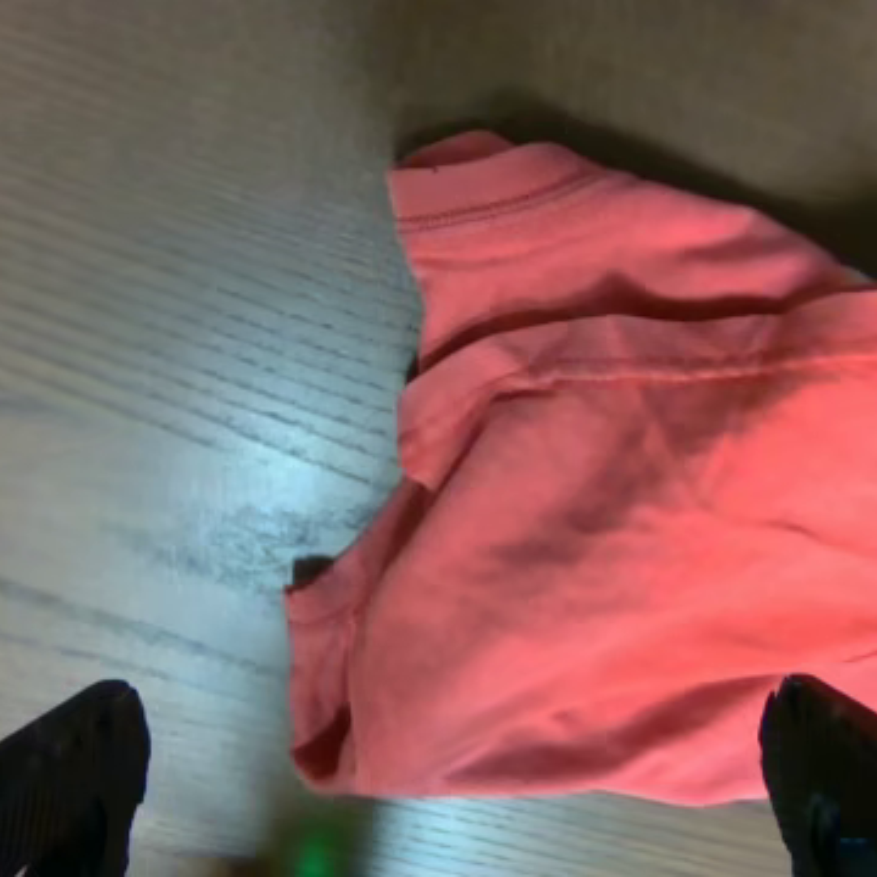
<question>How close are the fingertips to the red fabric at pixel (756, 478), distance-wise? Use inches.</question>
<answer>Around 6.6 inches, I'd say.</answer>
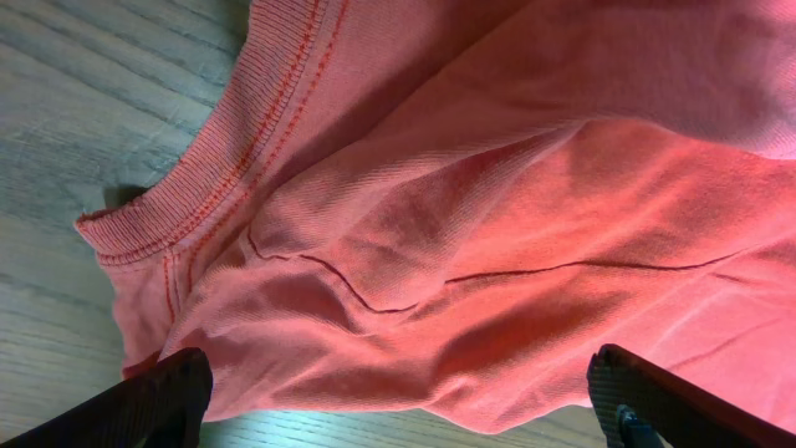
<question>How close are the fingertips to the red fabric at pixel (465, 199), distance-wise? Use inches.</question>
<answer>Around 2.3 inches, I'd say.</answer>
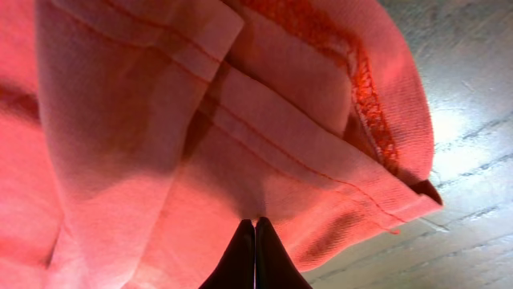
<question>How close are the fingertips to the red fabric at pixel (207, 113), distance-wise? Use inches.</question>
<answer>Around 1.9 inches, I'd say.</answer>
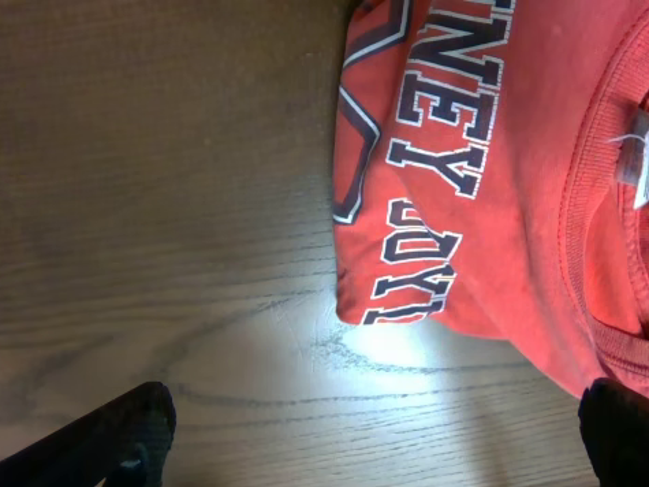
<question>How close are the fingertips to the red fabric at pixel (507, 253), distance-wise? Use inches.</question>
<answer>Around 4.8 inches, I'd say.</answer>
